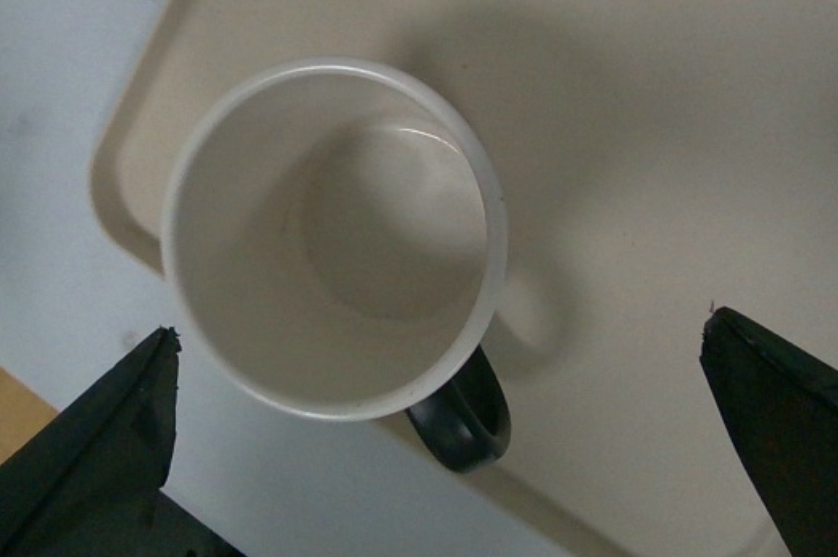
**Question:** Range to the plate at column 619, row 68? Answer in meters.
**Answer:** 0.230 m

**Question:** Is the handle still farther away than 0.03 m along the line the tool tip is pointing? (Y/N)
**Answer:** Y

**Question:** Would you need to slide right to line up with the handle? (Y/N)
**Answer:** Y

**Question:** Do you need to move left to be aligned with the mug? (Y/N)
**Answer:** Y

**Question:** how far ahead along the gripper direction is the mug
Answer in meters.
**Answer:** 0.130 m

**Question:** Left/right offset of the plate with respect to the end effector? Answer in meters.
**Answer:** right 0.085 m

